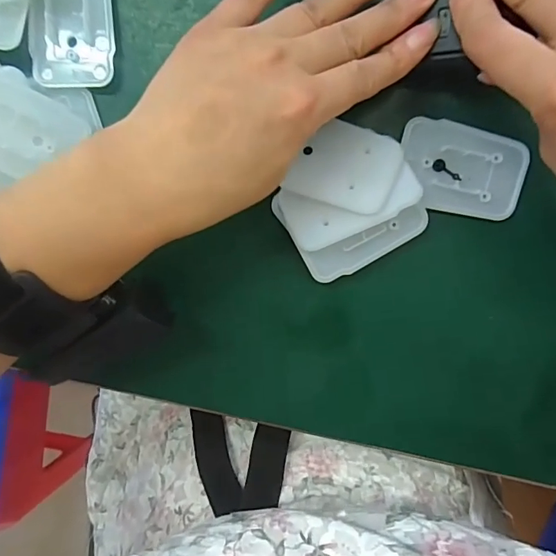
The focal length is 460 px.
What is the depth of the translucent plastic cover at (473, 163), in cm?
25.0
